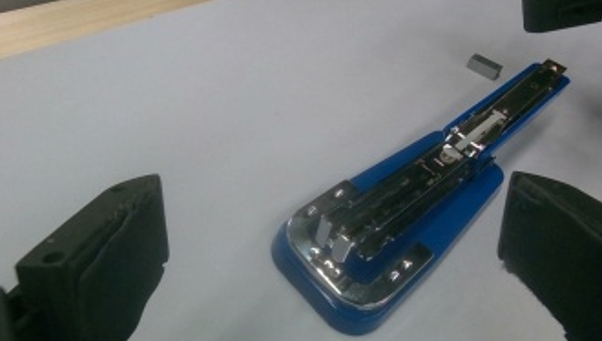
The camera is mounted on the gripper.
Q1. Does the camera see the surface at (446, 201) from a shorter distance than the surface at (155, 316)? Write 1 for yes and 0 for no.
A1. 0

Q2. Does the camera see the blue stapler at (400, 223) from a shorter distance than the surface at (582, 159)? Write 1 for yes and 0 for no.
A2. 1

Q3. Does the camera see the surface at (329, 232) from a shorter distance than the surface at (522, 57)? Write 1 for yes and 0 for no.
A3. 1

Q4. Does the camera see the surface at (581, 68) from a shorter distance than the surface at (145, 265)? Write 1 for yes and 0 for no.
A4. 0

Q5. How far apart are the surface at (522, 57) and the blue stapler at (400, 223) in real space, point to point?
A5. ~0.259 m

